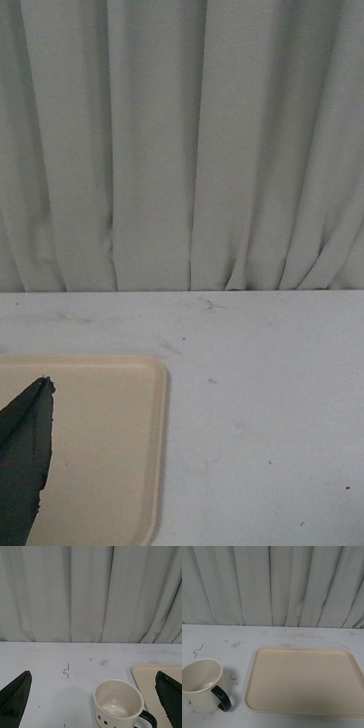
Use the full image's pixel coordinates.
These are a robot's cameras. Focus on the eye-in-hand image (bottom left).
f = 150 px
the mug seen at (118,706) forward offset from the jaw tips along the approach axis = 164 mm
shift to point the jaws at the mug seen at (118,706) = 96 mm right, 257 mm down
